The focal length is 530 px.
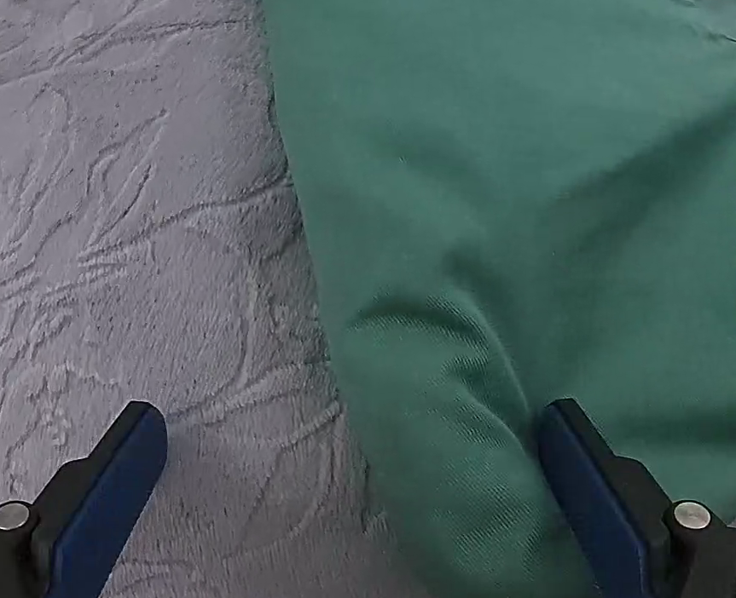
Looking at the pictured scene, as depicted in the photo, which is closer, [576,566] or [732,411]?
[576,566]

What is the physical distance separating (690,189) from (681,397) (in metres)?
0.066

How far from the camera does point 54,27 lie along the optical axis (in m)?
0.136

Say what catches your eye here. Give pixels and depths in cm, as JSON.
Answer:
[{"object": "folded green garment", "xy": [533, 125], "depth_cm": 13.0}]

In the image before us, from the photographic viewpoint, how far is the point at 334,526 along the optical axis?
5.04 inches

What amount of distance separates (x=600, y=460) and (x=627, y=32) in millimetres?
142

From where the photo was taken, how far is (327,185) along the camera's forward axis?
125 millimetres

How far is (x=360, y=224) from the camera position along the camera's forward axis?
0.119m

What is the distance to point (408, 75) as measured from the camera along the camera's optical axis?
128mm

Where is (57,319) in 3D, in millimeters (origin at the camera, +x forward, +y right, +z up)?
(122, -80, -7)

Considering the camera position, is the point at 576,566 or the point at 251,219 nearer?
the point at 576,566

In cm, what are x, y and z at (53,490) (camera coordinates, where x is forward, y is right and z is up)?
(7.6, -5.4, -3.4)

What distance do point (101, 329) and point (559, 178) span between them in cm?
12.5

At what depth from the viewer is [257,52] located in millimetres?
151

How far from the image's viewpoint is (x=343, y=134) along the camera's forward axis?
0.125m

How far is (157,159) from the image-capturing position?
137 millimetres

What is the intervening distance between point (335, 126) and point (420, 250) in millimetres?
39
